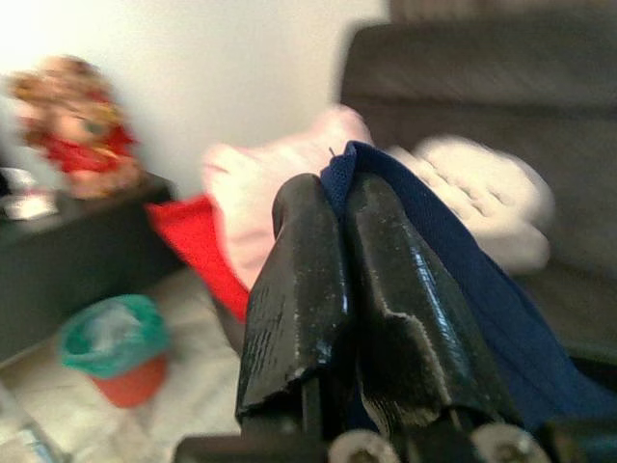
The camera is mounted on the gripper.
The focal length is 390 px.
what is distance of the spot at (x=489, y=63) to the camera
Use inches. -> 31.7 in
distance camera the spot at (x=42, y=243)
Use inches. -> 34.8 in
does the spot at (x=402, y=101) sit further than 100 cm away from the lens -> no
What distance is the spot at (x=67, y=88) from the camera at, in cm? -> 111.7 cm
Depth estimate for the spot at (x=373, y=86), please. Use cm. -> 85.4 cm
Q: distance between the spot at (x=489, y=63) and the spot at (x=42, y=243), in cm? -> 105.3 cm
